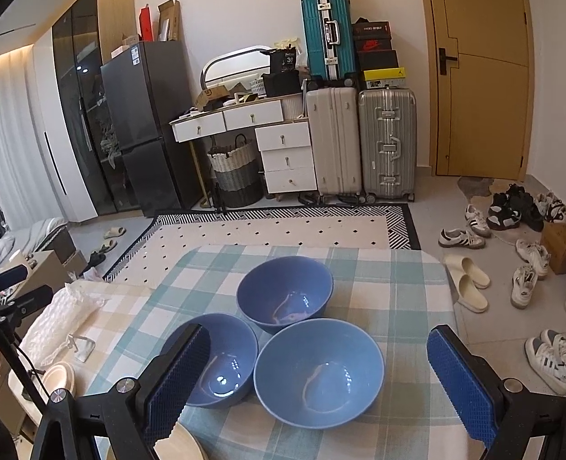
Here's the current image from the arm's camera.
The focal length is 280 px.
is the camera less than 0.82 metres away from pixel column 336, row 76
No.

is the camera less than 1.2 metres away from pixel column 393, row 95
No.

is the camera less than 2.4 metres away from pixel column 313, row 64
Yes.

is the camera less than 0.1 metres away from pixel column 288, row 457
No.

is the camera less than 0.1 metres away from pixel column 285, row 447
No.

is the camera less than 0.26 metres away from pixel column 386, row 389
No.

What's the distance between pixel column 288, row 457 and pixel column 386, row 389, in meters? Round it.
0.2

